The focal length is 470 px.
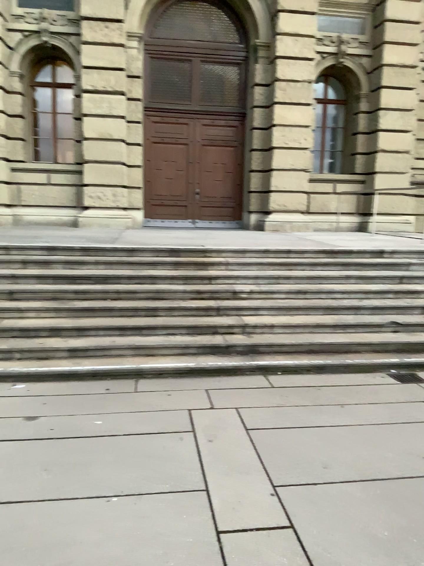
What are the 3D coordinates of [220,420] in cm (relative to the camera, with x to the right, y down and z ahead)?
(8, 111, 364)

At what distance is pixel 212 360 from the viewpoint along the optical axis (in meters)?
4.91

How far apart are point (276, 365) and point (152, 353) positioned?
1304mm

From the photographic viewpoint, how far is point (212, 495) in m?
2.65

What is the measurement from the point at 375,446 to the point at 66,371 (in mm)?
2906

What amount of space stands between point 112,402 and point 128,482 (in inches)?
48.4

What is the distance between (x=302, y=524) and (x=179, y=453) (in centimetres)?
98

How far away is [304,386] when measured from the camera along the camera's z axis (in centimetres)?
438

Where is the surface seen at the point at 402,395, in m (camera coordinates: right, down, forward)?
(1.71, 1.06, 4.19)

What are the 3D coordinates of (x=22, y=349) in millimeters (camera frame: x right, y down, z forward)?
(-1930, 740, 4785)

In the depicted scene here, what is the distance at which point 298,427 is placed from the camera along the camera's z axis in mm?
3561

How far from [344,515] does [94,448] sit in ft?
5.35

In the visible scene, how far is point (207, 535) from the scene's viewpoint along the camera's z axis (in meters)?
2.33

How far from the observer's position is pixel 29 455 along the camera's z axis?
3.05m

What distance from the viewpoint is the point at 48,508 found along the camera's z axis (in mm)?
2506

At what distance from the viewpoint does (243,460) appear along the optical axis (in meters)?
3.05

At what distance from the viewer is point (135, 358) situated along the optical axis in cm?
487
